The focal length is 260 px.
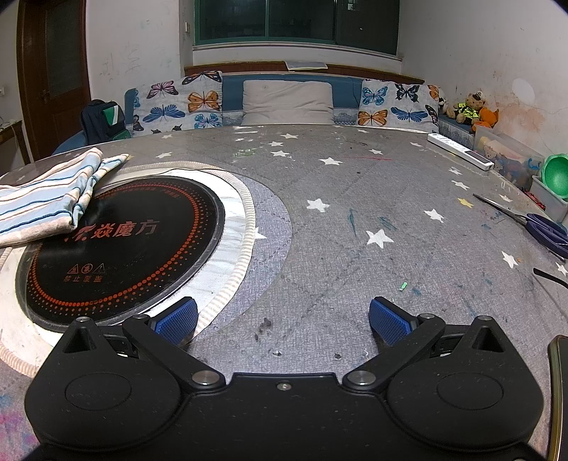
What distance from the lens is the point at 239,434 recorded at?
0.04 metres

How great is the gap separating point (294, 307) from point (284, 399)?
10.9cm

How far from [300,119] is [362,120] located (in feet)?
1.52

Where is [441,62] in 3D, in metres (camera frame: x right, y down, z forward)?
(1.323, -1.483, 1.585)

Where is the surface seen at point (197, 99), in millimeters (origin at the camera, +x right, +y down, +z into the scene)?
(-552, -877, 1460)

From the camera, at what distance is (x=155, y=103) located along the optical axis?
1.40 m

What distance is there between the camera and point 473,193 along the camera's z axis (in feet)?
0.98

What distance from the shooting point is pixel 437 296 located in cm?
16.2

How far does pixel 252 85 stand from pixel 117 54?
1.13 m

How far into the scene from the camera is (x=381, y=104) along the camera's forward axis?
63.04 inches

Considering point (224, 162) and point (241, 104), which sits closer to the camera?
point (224, 162)

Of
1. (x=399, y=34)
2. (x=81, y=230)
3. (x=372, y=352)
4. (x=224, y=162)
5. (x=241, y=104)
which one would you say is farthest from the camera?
(x=399, y=34)

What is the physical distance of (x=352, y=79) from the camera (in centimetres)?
163.2

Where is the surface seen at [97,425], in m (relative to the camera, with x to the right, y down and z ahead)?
(-0.037, 0.037, 0.032)

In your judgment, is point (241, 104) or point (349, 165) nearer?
point (349, 165)

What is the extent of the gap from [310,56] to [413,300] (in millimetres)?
2601

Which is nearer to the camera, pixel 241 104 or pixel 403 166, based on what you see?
pixel 403 166

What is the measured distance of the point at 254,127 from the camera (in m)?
0.48

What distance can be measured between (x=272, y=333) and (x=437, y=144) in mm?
537

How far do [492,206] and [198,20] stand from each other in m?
2.69

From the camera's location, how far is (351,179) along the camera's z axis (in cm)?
30.5

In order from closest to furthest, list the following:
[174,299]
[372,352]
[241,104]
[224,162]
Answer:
[372,352]
[174,299]
[224,162]
[241,104]

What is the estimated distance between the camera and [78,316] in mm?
141
